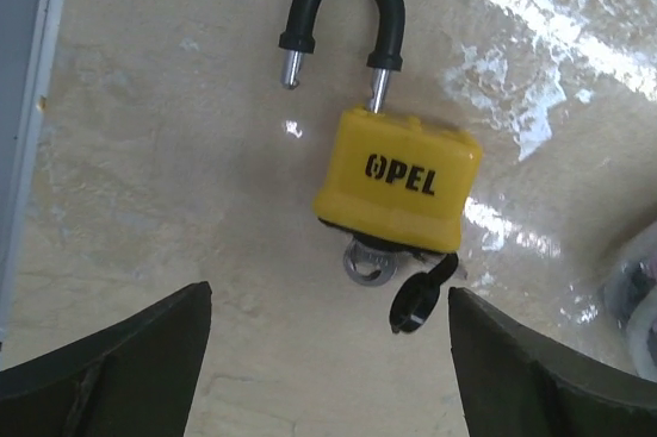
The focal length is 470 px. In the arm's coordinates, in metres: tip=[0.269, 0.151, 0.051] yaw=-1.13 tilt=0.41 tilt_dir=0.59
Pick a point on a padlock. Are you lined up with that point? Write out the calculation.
Padlock: at (402, 173)
Where the gripper would land: (337, 240)
Error right in the picture ≈ 0.021 m
Error up in the picture ≈ 0.039 m
Picture right, in the arm's axes = (cos(yaw), sin(yaw)) = (cos(-1.13), sin(-1.13)) = (0.427, -0.904)
Picture up, in the arm's axes = (-sin(yaw), cos(yaw)) = (0.904, 0.427)
Move = error right × picture right + error up × picture up = 0.021 × (0.427, -0.904) + 0.039 × (0.904, 0.427) = (0.044, -0.002) m
Target = tip + move = (0.269, 0.151) + (0.044, -0.002) = (0.313, 0.149) m
Length of the move = √(0.044² + (-0.002)²) = 0.044 m
Lined up (within 0.02 m)? 0.044 ≥ 0.02, so no
